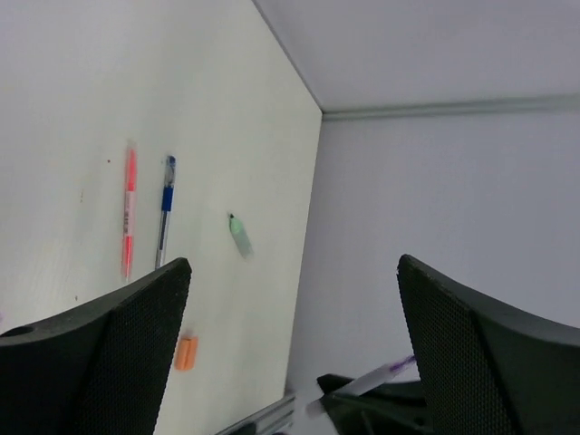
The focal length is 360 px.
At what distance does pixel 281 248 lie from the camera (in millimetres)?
748

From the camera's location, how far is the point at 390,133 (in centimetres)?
91.4

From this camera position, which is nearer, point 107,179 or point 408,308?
point 408,308

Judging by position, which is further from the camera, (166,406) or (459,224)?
(459,224)

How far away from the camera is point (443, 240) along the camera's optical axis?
2.654 feet

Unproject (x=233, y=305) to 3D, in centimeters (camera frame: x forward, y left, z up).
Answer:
(59.1, 10.3, -14.5)

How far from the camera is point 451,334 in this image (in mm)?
95

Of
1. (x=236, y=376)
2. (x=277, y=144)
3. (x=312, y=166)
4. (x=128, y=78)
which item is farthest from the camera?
(x=312, y=166)

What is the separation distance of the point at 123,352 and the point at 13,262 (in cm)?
26.6

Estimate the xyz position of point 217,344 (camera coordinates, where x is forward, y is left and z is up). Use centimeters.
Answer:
(55.4, 12.2, -19.7)

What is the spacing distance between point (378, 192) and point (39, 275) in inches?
29.01

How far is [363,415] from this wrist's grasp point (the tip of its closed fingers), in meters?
0.19

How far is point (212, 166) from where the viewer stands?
0.52 m

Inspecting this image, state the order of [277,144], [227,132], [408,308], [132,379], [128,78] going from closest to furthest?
[132,379] < [408,308] < [128,78] < [227,132] < [277,144]

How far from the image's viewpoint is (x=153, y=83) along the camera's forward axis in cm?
40.5

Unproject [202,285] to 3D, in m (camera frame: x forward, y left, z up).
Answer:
(0.512, 0.133, -0.096)

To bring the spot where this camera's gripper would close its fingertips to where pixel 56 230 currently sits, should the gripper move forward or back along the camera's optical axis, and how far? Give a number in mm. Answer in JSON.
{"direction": "forward", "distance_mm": 165}

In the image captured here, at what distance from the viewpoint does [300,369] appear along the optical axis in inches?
34.14

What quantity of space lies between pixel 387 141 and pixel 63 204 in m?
0.77

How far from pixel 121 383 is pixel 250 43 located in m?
0.60

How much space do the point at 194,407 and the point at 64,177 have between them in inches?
14.59

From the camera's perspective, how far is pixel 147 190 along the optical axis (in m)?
0.41

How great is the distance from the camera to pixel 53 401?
0.07 meters

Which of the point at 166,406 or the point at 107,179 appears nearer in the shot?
the point at 107,179

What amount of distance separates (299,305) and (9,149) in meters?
0.72

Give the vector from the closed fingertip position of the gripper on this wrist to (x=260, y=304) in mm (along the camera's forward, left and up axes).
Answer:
(528, 64, -145)

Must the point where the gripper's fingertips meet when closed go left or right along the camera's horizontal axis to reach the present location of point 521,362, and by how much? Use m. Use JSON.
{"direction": "right", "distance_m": 0.044}
